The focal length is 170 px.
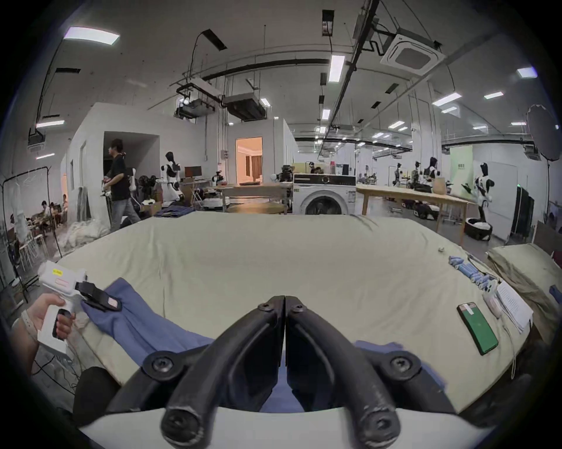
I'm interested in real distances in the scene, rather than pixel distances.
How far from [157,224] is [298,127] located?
28.626 feet

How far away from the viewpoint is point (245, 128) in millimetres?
5741

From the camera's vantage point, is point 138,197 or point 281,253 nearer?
point 281,253

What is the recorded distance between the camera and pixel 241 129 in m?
5.772

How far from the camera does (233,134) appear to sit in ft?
19.137

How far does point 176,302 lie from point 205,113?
21.854 feet

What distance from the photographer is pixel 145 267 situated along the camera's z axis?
41.8 cm

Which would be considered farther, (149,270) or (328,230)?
(328,230)

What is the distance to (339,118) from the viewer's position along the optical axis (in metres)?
7.242

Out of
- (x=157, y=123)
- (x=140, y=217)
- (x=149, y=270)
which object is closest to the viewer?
(x=149, y=270)

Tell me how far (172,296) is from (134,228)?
82.8 cm

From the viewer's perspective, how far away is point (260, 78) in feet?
16.709

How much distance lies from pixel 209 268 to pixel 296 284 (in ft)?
0.848

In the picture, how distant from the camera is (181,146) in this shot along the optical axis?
450.3 centimetres

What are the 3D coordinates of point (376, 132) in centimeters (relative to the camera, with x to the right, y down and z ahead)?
(482.1, -467.4, 670.3)

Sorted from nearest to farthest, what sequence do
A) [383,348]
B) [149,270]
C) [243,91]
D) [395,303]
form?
[383,348] → [395,303] → [149,270] → [243,91]

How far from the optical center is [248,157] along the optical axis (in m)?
6.474

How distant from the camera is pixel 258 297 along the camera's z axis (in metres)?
0.350

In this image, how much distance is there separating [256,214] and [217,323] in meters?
0.899

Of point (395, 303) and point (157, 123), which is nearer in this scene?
point (395, 303)

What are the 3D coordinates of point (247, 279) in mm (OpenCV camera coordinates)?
(-87, 144, 414)

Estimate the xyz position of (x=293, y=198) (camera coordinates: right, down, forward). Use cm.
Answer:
(11.1, -24.2, 151.1)

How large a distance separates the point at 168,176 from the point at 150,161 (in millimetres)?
1767
